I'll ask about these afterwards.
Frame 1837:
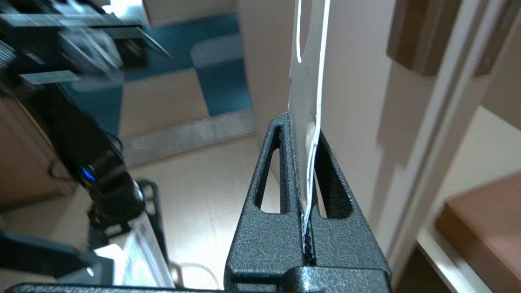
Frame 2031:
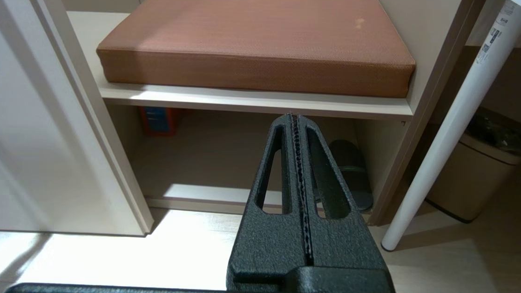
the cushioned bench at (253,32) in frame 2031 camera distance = 27.1 inches.
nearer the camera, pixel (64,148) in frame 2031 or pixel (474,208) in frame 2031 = Pixel (64,148) in frame 2031.
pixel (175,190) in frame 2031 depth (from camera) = 36.3 inches.
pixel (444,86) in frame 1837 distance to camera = 13.2 inches.
